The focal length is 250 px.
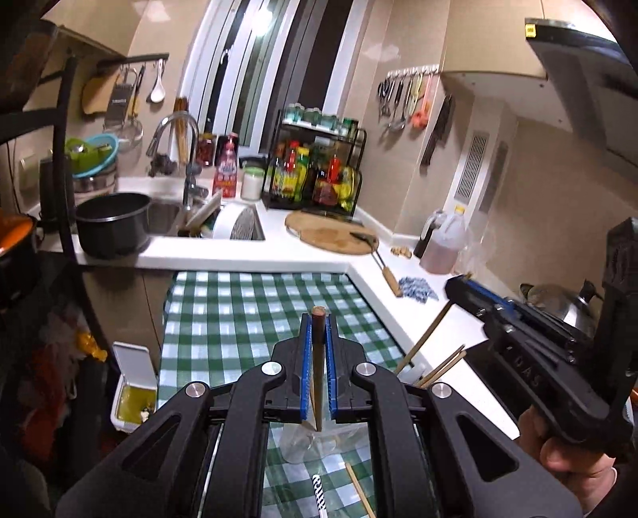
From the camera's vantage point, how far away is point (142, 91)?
0.652m

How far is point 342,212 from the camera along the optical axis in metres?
1.089

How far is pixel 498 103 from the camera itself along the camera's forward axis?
58.5 cm

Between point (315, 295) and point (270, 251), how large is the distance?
0.590 feet

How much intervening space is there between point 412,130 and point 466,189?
30.0 cm

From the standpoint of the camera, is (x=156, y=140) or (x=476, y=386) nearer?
(x=476, y=386)

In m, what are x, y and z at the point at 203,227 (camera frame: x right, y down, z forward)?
(-0.385, -0.104, 0.747)

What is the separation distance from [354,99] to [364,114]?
9.4 cm

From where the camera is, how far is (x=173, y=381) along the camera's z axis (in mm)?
312

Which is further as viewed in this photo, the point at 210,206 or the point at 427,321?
the point at 210,206

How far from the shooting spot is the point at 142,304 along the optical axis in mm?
564

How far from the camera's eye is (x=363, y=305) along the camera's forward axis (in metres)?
0.633

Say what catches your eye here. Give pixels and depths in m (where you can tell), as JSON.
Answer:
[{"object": "pale wooden chopstick", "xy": [422, 342]}, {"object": "dark brown wooden chopstick", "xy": [318, 358]}, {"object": "green-and-white checked tablecloth", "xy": [247, 311], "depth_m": 0.513}]

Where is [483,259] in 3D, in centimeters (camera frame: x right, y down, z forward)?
(58.4, 0.4, 73.5)

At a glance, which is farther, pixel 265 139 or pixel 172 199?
pixel 265 139

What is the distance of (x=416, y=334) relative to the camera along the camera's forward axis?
48.8 centimetres

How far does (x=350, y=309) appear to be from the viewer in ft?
1.999

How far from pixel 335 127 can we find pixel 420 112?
37.8 centimetres
